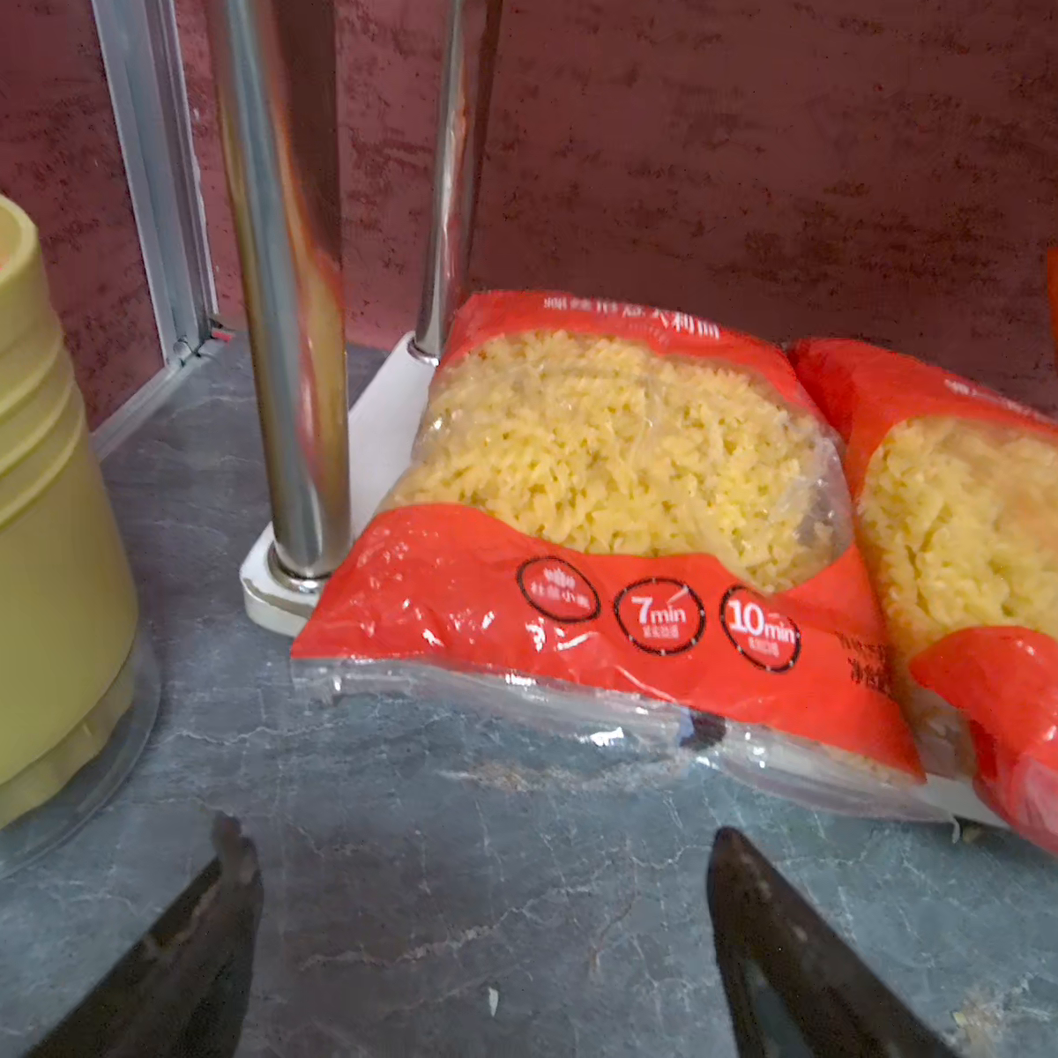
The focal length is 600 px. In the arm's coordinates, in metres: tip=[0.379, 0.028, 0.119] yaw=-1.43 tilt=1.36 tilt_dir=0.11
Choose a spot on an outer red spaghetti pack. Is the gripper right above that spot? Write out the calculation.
Outer red spaghetti pack: at (605, 570)
Where the gripper would land: below the image
Error right in the image ≈ 0.035 m
Error up in the image ≈ 0.074 m
Image right, in the arm's axes = (cos(yaw), sin(yaw)) = (cos(-1.43), sin(-1.43)) = (0.140, -0.990)
Image up, in the arm's axes = (-sin(yaw), cos(yaw)) = (0.990, 0.140)
Move = error right × image right + error up × image up = 0.035 × (0.140, -0.990) + 0.074 × (0.990, 0.140) = (0.078, -0.024) m
Goal = tip + move = (0.379, 0.028) + (0.078, -0.024) = (0.457, 0.004) m
Distance to move = √(0.078² + (-0.024)²) = 0.082 m
Lined up (within 0.02 m)? 0.082 ≥ 0.02, so no
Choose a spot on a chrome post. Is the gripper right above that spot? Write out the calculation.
Chrome post: at (270, 38)
Where the gripper would land: below the image
Error right in the image ≈ -0.050 m
Error up in the image ≈ 0.095 m
Image right, in the arm's axes = (cos(yaw), sin(yaw)) = (cos(-1.43), sin(-1.43)) = (0.140, -0.990)
Image up, in the arm's axes = (-sin(yaw), cos(yaw)) = (0.990, 0.140)
Move = error right × image right + error up × image up = -0.050 × (0.140, -0.990) + 0.095 × (0.990, 0.140) = (0.087, 0.063) m
Goal = tip + move = (0.379, 0.028) + (0.087, 0.063) = (0.466, 0.091) m
Distance to move = √(0.087² + 0.063²) = 0.107 m
Lined up (within 0.02 m)? 0.107 ≥ 0.02, so no
